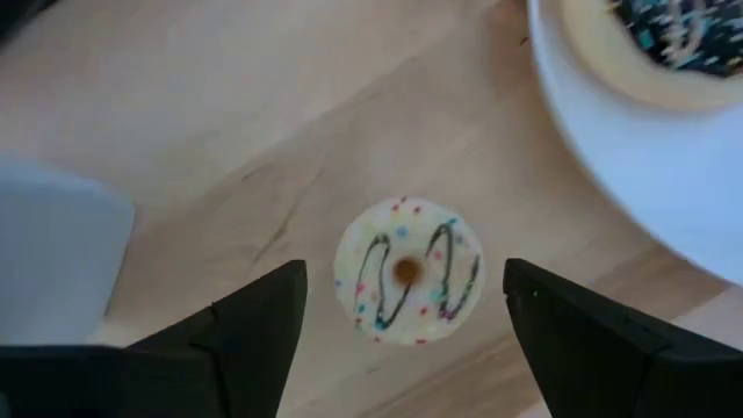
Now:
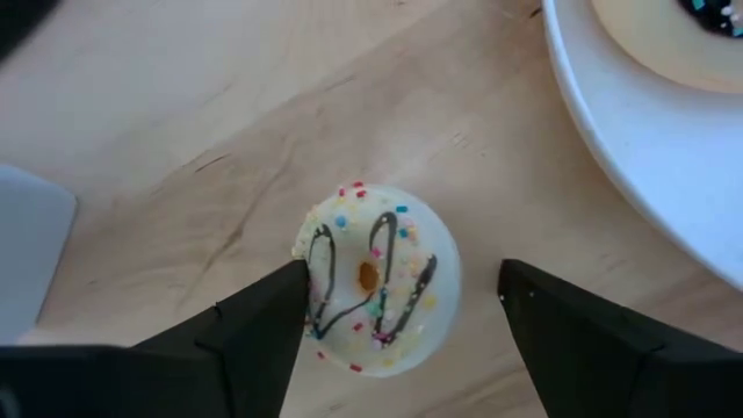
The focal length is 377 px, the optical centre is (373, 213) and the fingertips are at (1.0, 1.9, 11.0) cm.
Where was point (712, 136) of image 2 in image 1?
[662, 141]
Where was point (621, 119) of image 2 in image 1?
[595, 131]
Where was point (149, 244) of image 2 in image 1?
[203, 241]
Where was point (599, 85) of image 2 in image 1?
[581, 106]
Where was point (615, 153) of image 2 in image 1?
[594, 162]
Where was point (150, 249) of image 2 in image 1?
[204, 245]
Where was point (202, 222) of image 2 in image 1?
[249, 222]
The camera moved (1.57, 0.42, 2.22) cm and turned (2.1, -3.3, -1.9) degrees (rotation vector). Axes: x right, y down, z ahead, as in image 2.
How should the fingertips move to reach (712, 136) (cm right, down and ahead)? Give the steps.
Same point in image 1: (662, 141)
Lens distortion: small
Without the rotation = (662, 141) rotated by (-2.1, 3.3, 1.9) degrees = (698, 162)
Parallax in y = 162 - 136 = 26 px
Pixels from centre = 162 - 213 = -51 px
Depth = (focal length * move down - pixels from centre * move ahead) / parallax = (377 * 0.42 - (-51) * 2.22) / 26 = (158.34 - (-113.22)) / 26 = 271.56 / 26 = 10.4 cm
Right of the camera: about 9.5 cm
Down from the camera: about -2.2 cm
From the fingertips = (right, down, depth) - fingertips = (9.5, -2.2, 10.4) - (1.0, 1.9, 11.0) = (8.5, -4.1, -0.6) cm
Between the fingers? no
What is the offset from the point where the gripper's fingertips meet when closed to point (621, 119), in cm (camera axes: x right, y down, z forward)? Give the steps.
Same point in image 1: (595, 131)
Lens distortion: small
Without the rotation = (595, 131) rotated by (-2.1, 3.3, 1.9) degrees = (626, 151)
Parallax in y = 151 - 119 = 32 px
Pixels from centre = 151 - 213 = -62 px
Depth = (focal length * move down - pixels from centre * move ahead) / parallax = (377 * 0.42 - (-62) * 2.22) / 32 = (158.34 - (-137.64)) / 32 = 295.98 / 32 = 9.2 cm
Right of the camera = (x - centre x) * depth / focal length = (621 - 373) * 9.2 / 377 = 6.1 cm
Down from the camera = (y - centre y) * depth / focal length = (119 - 213) * 9.2 / 377 = -2.3 cm
From the fingertips = (right, down, depth) - fingertips = (6.1, -2.3, 9.2) - (1.0, 1.9, 11.0) = (5.1, -4.2, -1.8) cm
Between the fingers? no
